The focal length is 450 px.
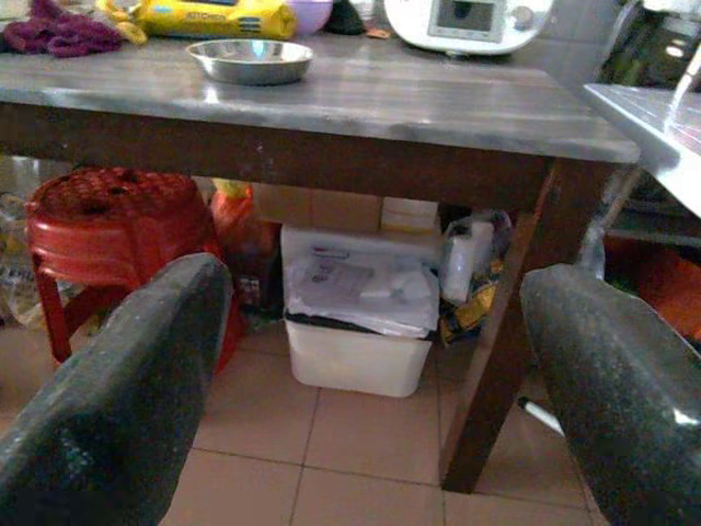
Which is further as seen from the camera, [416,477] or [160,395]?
[416,477]

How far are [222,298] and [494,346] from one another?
0.58m

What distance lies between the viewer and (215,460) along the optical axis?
881 mm

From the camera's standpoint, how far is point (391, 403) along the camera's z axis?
39.74 inches

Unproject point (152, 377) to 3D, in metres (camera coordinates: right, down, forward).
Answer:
(-0.028, 0.018, 0.064)

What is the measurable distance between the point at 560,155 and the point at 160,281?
0.43 metres

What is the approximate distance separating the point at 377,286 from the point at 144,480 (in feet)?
2.86

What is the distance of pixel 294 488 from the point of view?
84.6cm

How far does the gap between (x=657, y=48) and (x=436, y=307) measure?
1.984 feet

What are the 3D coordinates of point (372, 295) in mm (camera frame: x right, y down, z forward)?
(49, 80, 914)

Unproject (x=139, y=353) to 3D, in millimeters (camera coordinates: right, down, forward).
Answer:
(-30, 14, 63)

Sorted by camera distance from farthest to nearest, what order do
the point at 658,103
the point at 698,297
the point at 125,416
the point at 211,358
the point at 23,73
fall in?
the point at 698,297
the point at 658,103
the point at 23,73
the point at 211,358
the point at 125,416

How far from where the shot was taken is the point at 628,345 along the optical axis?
0.07 m

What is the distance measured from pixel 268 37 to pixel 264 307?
699 mm

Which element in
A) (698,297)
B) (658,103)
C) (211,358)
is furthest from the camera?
(698,297)

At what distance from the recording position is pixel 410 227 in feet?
3.50

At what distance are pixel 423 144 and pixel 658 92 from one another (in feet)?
1.48

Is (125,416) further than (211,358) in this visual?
No

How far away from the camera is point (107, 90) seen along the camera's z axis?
1.521ft

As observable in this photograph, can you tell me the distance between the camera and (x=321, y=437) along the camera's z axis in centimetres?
93.2

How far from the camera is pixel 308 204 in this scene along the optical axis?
1032 mm

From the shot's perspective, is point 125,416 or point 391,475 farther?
point 391,475

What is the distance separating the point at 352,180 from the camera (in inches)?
19.72
